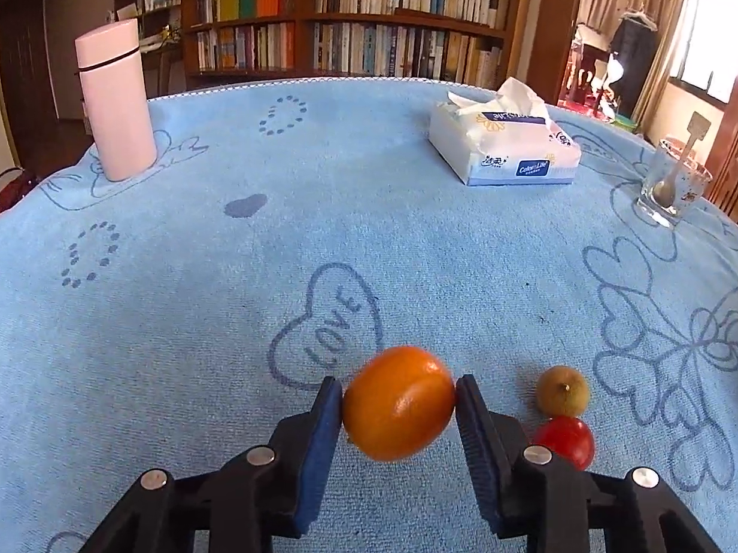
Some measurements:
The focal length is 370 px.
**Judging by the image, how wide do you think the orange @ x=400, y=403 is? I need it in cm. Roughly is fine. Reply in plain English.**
The span of the orange @ x=400, y=403 from edge to edge is 4 centimetres.

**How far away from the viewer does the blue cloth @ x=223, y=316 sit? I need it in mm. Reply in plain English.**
The z-distance from the camera to the blue cloth @ x=223, y=316 is 182 millimetres.

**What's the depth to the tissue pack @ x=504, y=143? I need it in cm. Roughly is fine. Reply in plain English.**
From where the picture was taken, the tissue pack @ x=504, y=143 is about 28 centimetres away.

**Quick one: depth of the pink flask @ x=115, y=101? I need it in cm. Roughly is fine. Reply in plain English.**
The z-distance from the camera to the pink flask @ x=115, y=101 is 22 centimetres.

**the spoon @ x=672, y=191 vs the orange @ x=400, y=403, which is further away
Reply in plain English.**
Between the spoon @ x=672, y=191 and the orange @ x=400, y=403, the one lying at greater depth is the spoon.

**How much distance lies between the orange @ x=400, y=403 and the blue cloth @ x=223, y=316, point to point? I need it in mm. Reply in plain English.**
From the orange @ x=400, y=403 to the blue cloth @ x=223, y=316 it is 121 millimetres.

